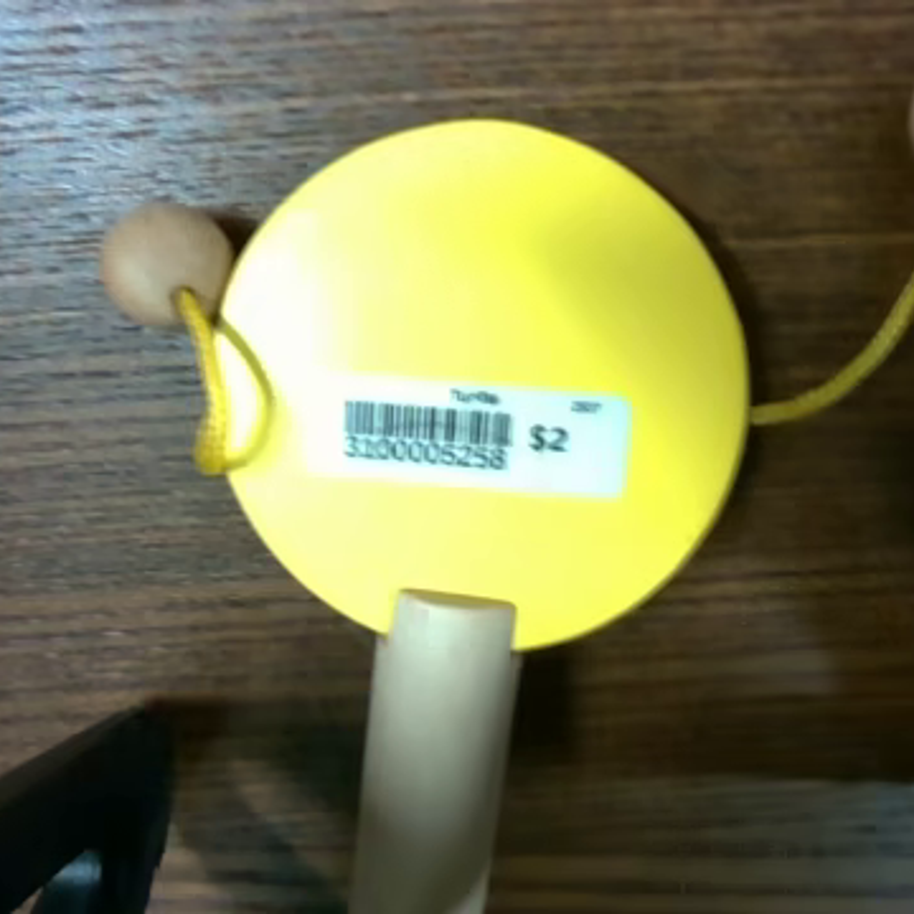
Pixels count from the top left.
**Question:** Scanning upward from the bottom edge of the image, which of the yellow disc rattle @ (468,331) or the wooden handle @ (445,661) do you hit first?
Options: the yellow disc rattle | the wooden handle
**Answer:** the wooden handle

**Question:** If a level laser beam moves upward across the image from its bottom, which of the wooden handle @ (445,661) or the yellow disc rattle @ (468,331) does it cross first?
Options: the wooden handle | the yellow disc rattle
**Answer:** the wooden handle

